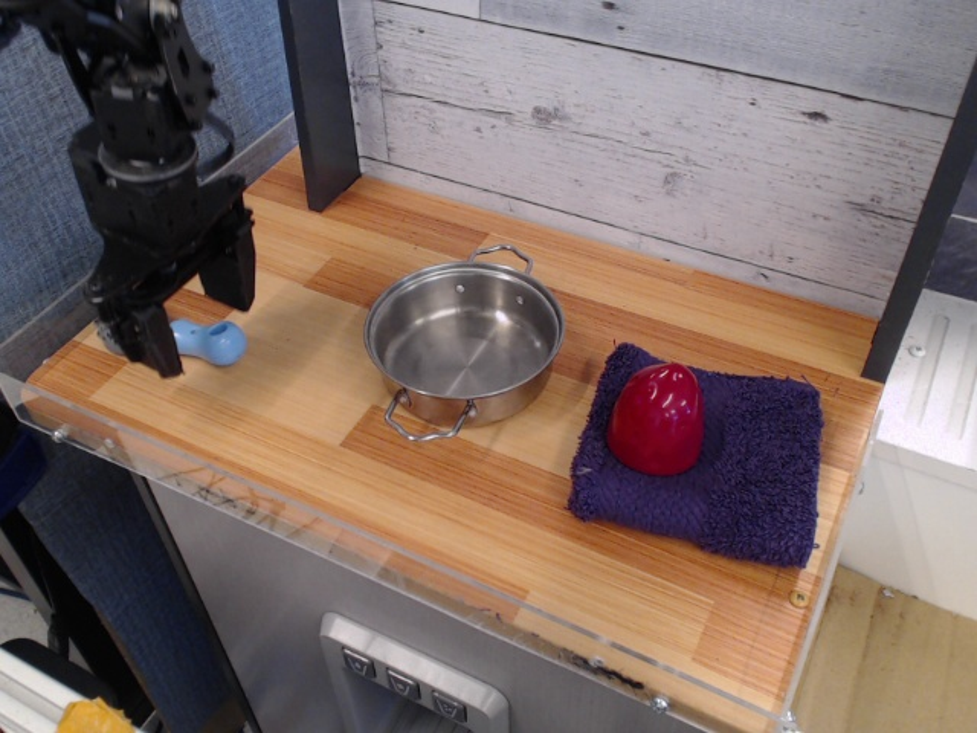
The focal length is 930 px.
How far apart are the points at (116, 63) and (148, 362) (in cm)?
14.4
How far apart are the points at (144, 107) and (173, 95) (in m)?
0.01
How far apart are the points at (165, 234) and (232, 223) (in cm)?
5.2
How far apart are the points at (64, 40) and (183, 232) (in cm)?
9.5
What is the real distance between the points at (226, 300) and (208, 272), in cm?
1.8
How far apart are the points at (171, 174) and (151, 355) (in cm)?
9.0
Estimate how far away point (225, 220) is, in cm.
45.4
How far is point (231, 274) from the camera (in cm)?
47.3
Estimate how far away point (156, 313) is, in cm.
41.8
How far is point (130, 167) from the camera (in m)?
0.38
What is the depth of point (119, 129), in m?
0.38
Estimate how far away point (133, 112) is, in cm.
37.0
